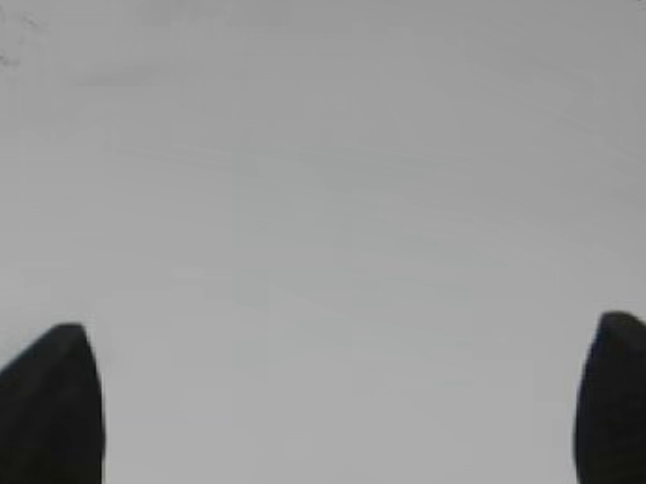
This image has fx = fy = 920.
(1) what depth is the surface at (72, 370) at
Answer in a sentence.
Solution: It's 0.109m away.
(2) what depth is the surface at (238, 354) at
Answer in a sentence.
Solution: It's 0.351m away.
(3) what depth is the surface at (59, 264) at
Answer in a sentence.
Solution: It's 0.369m away.
(4) what depth is the surface at (187, 17) at
Answer in a sentence.
Solution: It's 0.453m away.
